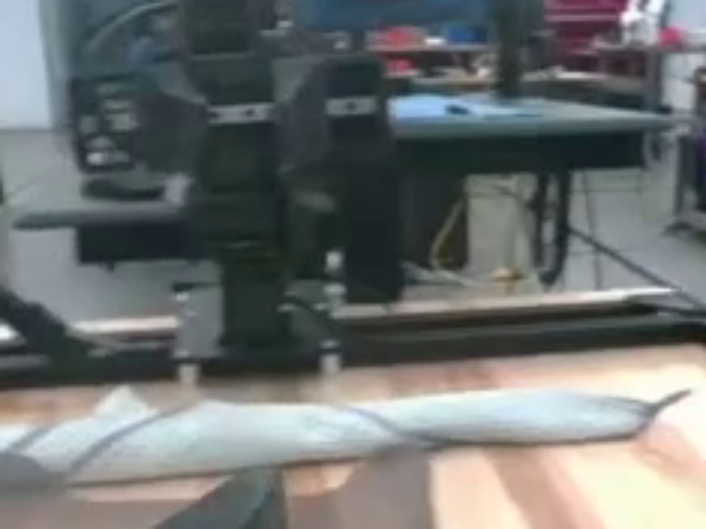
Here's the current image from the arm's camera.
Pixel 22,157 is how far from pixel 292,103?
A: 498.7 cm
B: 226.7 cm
A: 498.7 cm
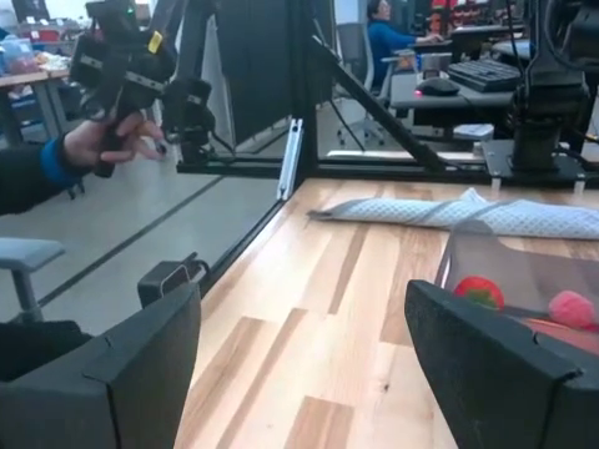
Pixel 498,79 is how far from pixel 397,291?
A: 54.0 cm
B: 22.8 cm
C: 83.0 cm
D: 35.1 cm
C: 83.0 cm
